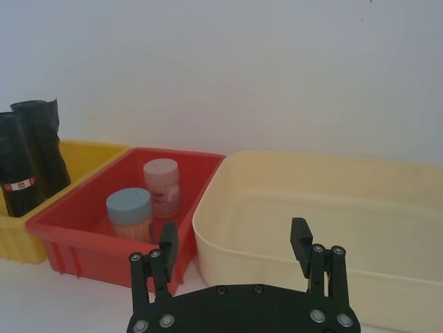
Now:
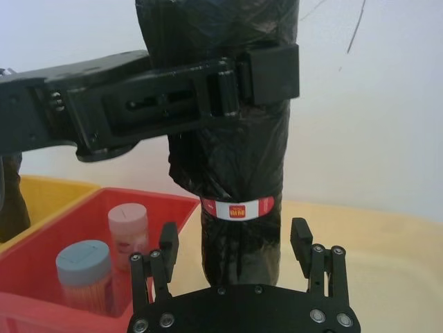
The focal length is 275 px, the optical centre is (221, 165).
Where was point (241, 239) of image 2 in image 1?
moved
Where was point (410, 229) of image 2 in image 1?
[428, 179]
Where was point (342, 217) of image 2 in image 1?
[361, 168]
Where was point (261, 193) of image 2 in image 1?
moved
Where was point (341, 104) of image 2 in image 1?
[363, 56]
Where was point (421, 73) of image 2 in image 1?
out of view
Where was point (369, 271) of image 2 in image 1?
[386, 218]
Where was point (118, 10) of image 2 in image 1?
out of view
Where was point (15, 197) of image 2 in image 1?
[58, 156]
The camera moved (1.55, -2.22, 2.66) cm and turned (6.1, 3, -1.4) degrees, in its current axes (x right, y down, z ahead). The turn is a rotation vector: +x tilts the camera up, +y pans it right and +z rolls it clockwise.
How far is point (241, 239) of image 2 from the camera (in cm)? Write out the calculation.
Same point in image 1: it moved, so can't triangulate
Depth ≈ 13.9 cm
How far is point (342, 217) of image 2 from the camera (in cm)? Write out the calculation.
Same point in image 1: (361, 168)
Lens distortion: small
With the camera's turn undone = (361, 168) rotated by (-6.1, -3, 1.4) degrees = (344, 200)
Shift in y = 200 - 217 = -17 px
Pixels from centre = 200 - 165 = 35 px
Depth = (focal length · move down - pixels from centre · move ahead) / shift = (275 · (-2.22) - 35 · 2.66) / (-17) = (-610.5 - 93.1) / (-17) = -703.6 / (-17) = 41.4 cm
